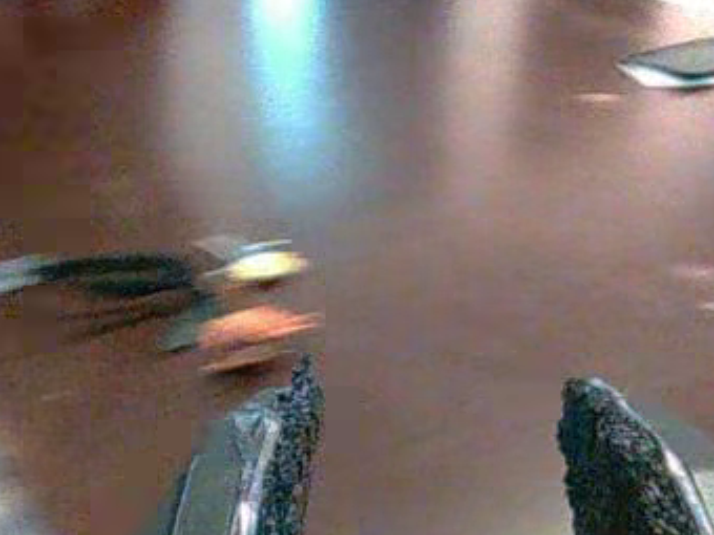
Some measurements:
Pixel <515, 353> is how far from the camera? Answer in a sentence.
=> The range from the camera to pixel <515, 353> is 30.6 centimeters.
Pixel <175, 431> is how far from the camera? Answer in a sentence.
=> The range from the camera to pixel <175, 431> is 26.6 centimeters.
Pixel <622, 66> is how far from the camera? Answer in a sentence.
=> The range from the camera to pixel <622, 66> is 62.2 centimeters.
